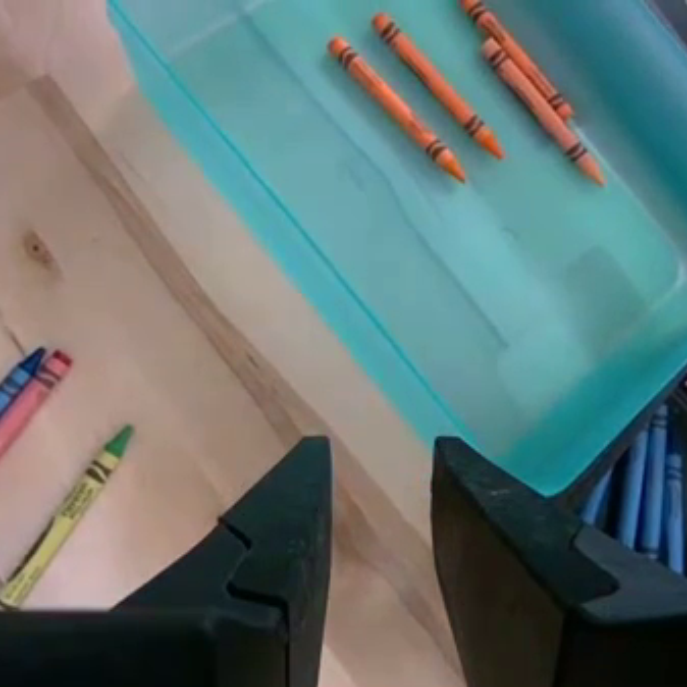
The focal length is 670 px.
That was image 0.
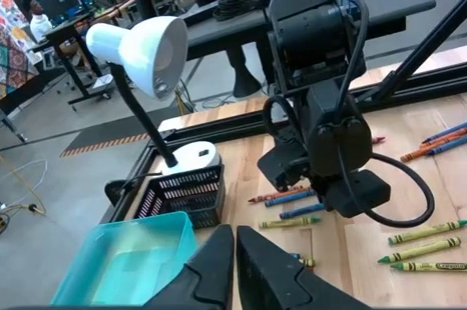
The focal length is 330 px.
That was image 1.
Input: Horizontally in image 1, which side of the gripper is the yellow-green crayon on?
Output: right
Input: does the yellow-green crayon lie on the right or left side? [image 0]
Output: left
